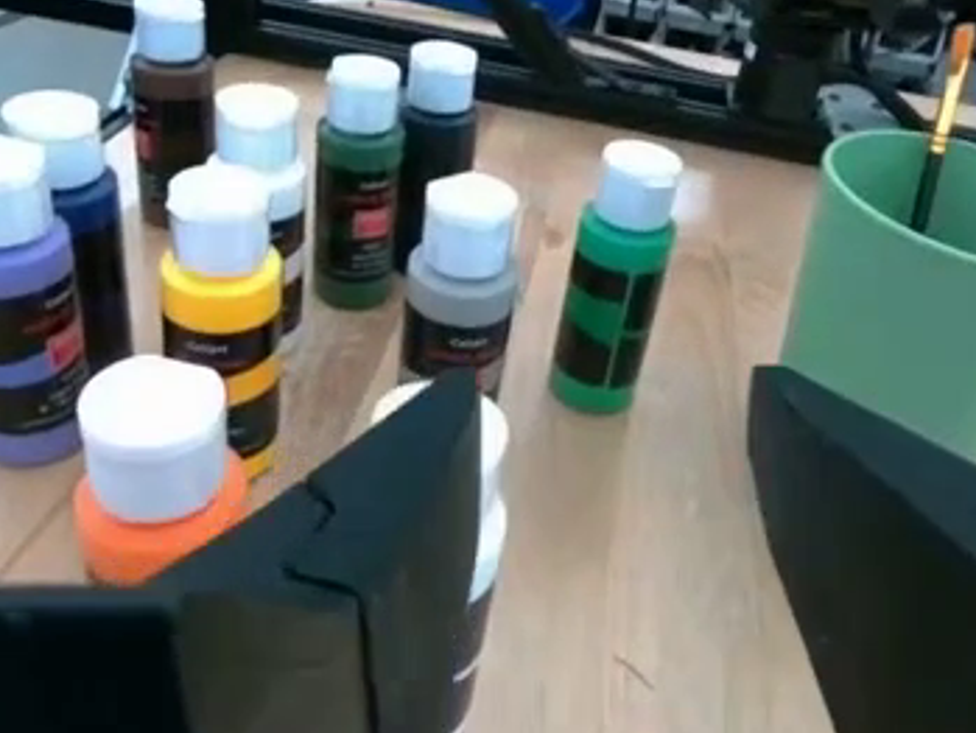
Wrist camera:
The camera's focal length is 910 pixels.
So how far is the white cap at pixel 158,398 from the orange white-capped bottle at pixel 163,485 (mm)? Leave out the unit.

16

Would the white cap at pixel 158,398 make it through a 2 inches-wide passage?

yes

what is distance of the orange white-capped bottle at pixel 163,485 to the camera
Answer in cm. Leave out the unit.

17.0

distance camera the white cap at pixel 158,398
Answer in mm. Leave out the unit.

173

